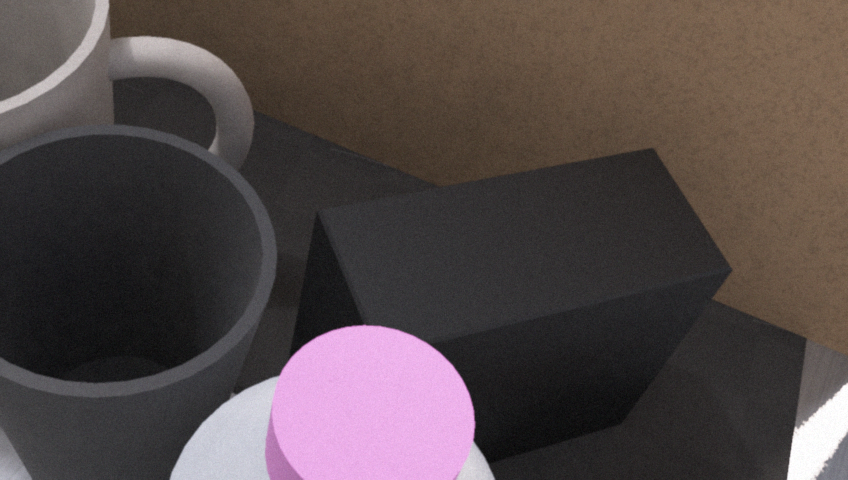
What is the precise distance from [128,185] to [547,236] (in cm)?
9.9

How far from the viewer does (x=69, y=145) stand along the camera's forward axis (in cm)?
23.6

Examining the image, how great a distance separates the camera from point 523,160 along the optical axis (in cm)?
33.7

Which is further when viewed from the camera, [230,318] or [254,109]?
[254,109]

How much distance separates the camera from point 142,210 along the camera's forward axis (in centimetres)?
25.5

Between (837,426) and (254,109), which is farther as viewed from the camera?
(254,109)

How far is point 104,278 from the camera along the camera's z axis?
270 mm

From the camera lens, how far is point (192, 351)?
0.922ft

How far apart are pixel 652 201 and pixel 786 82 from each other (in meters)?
0.056

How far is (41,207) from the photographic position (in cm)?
24.3

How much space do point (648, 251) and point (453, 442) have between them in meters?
0.110

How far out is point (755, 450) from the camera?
1.048ft

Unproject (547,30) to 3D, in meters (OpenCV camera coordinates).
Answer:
(0.035, -0.059, 0.298)

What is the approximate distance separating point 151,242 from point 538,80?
12.2 cm

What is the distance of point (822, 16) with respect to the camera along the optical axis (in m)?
0.266

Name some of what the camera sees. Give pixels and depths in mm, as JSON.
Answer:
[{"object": "box", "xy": [525, 288], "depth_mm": 237}]

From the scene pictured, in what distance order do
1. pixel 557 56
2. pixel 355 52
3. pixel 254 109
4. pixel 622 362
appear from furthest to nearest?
pixel 254 109 > pixel 355 52 > pixel 557 56 > pixel 622 362

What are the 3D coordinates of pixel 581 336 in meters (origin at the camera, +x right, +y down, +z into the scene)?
(0.037, 0.023, 0.251)
